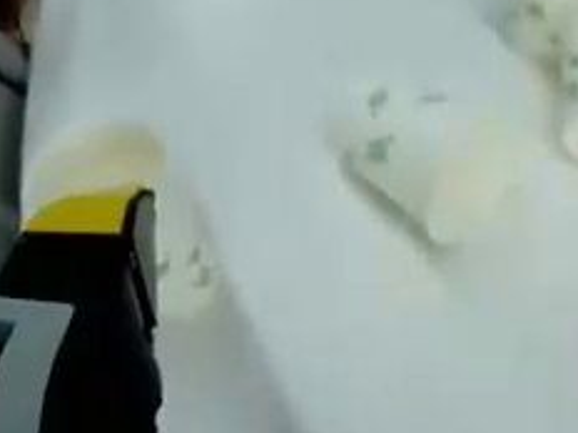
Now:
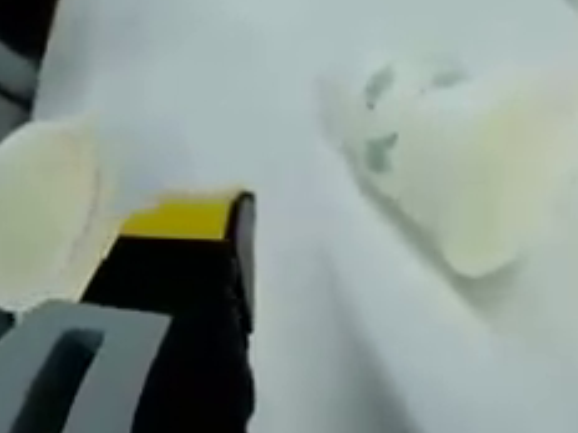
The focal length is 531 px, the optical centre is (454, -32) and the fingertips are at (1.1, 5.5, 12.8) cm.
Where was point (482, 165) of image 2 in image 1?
[454, 164]
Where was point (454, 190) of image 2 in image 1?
[437, 180]
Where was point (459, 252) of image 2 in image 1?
[437, 225]
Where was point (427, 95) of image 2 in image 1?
[419, 109]
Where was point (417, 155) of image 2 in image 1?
[408, 153]
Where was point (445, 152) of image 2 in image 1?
[431, 151]
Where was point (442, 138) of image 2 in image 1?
[429, 141]
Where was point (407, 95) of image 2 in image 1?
[403, 108]
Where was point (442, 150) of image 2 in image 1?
[429, 150]
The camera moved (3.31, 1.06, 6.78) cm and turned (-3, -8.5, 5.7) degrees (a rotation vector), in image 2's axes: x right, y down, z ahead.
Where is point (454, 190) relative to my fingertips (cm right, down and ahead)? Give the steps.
In image 1: (437, 180)
Lens distortion: large, but it has little effect on this depth
Without the rotation = (437, 180) rotated by (3, 8.5, -5.7) degrees = (535, 147)
Parallax in x = 535 - 454 = 81 px
Pixels from centre = 535 - 454 = 81 px
Depth = (focal length * move right - pixels from centre * move ahead) / parallax = (531 * 3.31 - 81 * 6.78) / 81 = (1757.61 - 549.18) / 81 = 1208.43 / 81 = 14.9 cm
Right of the camera ≈ 0.0 cm
Down from the camera ≈ 6.6 cm
Offset = (right, down, depth) - fingertips = (0.0, 6.6, 14.9) - (1.1, 5.5, 12.8) = (-1.1, 1.1, 2.1) cm
Between the fingers? no
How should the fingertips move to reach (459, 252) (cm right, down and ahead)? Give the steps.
In image 1: (437, 225)
Lens distortion: large, but it has little effect on this depth
Without the rotation = (437, 225) rotated by (3, 8.5, -5.7) degrees = (539, 190)
Parallax in x = 539 - 459 = 80 px
Pixels from centre = 539 - 454 = 85 px
Depth = (focal length * move right - pixels from centre * move ahead) / parallax = (531 * 3.31 - 85 * 6.78) / 80 = (1757.61 - 576.3) / 80 = 1181.31 / 80 = 14.8 cm
Right of the camera ≈ 0.2 cm
Down from the camera ≈ 8.8 cm
Offset = (right, down, depth) - fingertips = (0.2, 8.8, 14.8) - (1.1, 5.5, 12.8) = (-0.9, 3.3, 2.0) cm
Between the fingers? no
